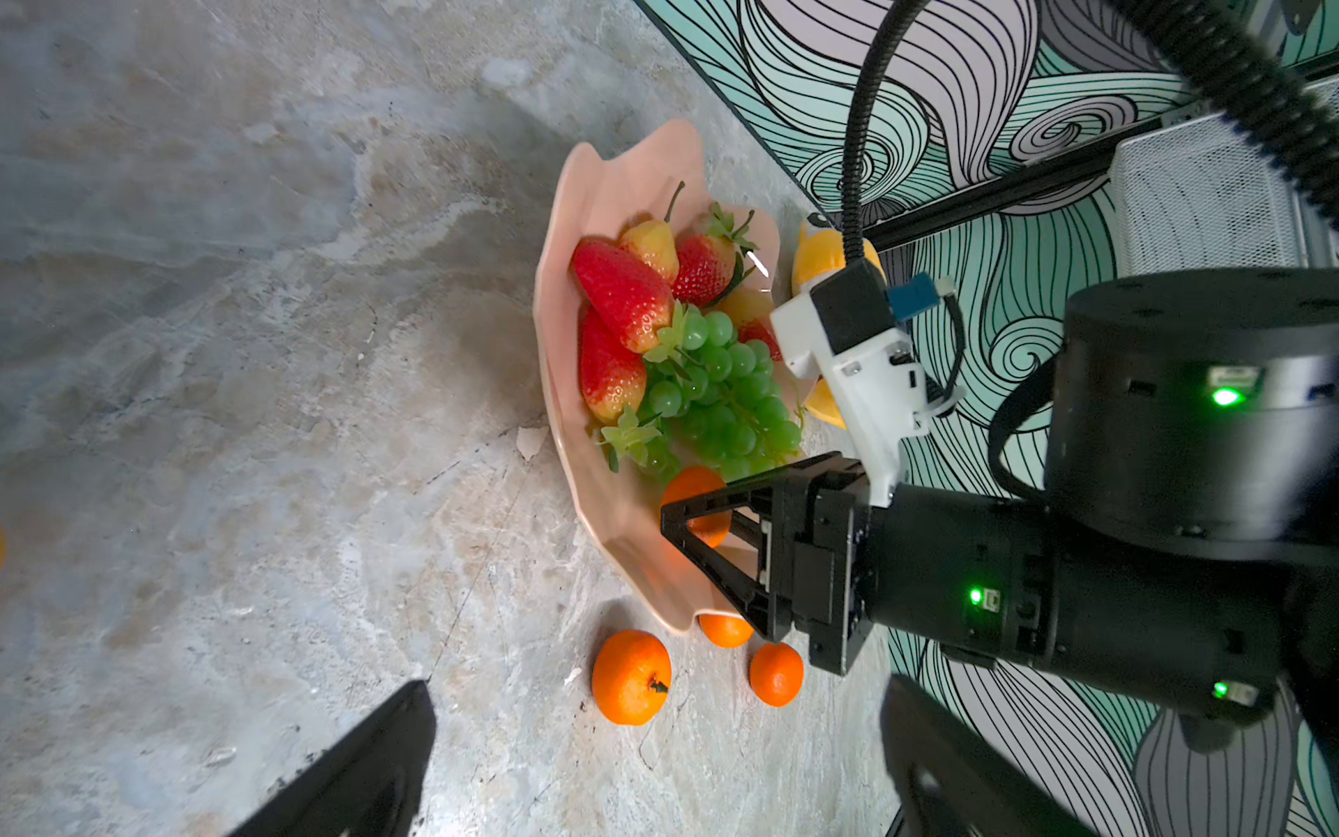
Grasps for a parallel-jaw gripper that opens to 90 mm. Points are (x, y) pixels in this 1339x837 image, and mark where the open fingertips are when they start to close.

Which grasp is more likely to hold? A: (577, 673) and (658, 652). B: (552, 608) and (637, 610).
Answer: A

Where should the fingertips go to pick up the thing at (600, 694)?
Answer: [[603, 746], [635, 608]]

